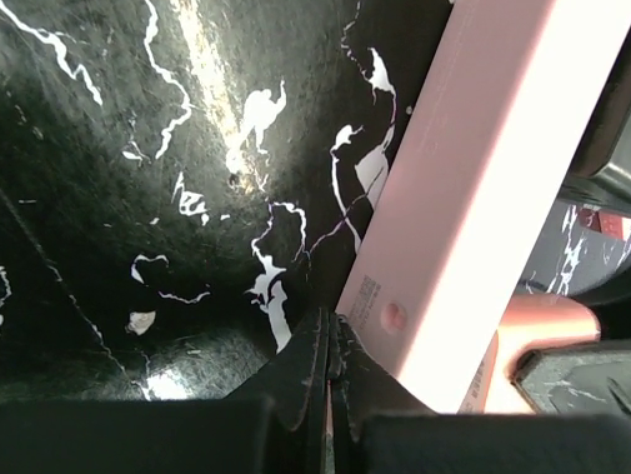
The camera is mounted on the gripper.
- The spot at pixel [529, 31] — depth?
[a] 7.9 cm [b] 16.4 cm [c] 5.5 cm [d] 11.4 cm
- [d]
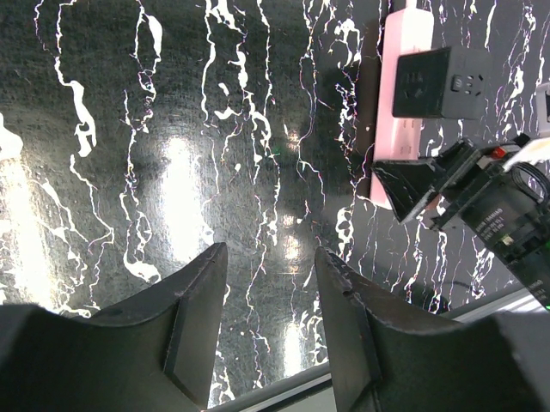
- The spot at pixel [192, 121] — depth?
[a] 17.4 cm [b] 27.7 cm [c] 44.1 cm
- [b]
